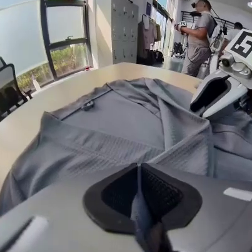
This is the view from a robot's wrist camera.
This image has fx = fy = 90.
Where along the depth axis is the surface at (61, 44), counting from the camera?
From the lens, the surface at (61, 44) is about 126.2 cm away.
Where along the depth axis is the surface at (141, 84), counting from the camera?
From the lens, the surface at (141, 84) is about 27.4 cm away.
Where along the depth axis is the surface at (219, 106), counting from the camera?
From the lens, the surface at (219, 106) is about 11.2 cm away.
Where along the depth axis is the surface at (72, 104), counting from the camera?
From the lens, the surface at (72, 104) is about 22.2 cm away.
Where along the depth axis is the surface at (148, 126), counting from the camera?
From the lens, the surface at (148, 126) is about 16.3 cm away.
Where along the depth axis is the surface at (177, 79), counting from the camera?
From the lens, the surface at (177, 79) is about 35.3 cm away.
